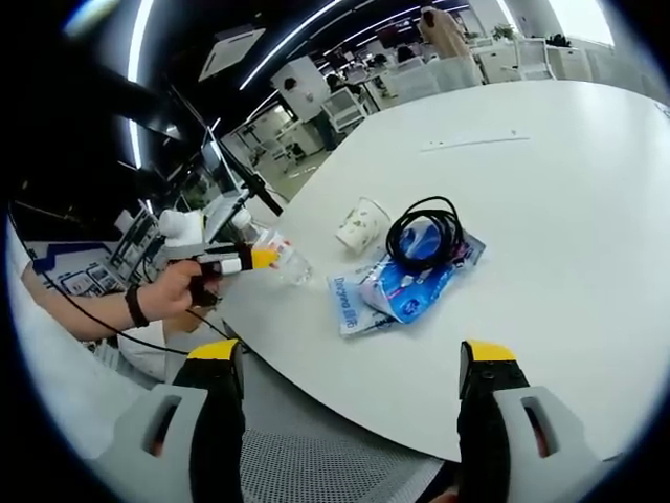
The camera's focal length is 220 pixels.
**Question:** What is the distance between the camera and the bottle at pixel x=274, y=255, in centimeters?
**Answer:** Somewhere near 34.7 centimeters.

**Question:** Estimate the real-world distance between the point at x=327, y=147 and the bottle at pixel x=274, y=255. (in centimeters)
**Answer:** Around 384.3 centimeters, point to point.

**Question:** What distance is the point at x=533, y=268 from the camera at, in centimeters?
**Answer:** It's about 19.2 centimeters away.

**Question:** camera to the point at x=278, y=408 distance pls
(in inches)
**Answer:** Roughly 9.9 inches.

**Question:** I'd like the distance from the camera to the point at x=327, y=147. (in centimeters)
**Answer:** Depth: 373.7 centimeters.

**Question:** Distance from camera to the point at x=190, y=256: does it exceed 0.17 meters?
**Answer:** Yes.

